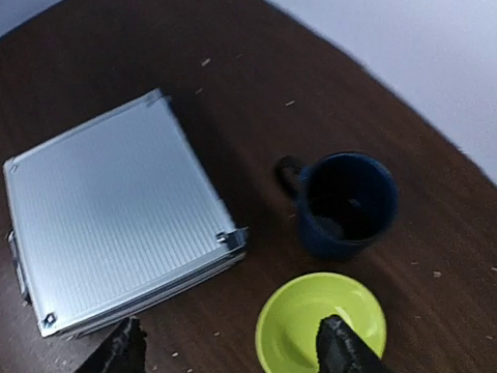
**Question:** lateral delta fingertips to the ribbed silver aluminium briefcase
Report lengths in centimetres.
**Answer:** Left: 10 cm.

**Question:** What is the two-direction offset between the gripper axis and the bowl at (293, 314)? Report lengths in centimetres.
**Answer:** Right: 6 cm / down: 18 cm.

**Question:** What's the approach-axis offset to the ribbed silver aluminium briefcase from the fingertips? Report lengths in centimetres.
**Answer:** 20 cm.

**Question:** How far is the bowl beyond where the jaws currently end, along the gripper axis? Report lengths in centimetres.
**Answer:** 15 cm.

